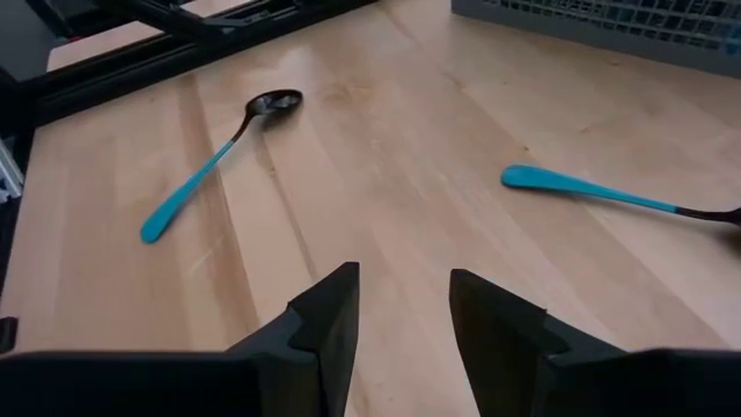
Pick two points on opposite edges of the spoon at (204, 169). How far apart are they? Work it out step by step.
True size ≈ 18.5 cm
Edges: (140, 232), (287, 89)
Size in pixels = √((287 − 140)² + (232 − 89)²) = 205 px
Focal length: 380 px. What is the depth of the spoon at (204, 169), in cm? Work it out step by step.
Distance from the camera = focal length × true size / size in pixels = 380 × 18.5 / 205 = 34.3 cm
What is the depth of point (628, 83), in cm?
32.4
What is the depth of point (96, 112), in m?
0.420
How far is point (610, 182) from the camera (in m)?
0.269
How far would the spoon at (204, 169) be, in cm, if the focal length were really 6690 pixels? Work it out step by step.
Distance from the camera = focal length × true size / size in pixels = 6690 × 18.5 / 205 = 603.7 cm
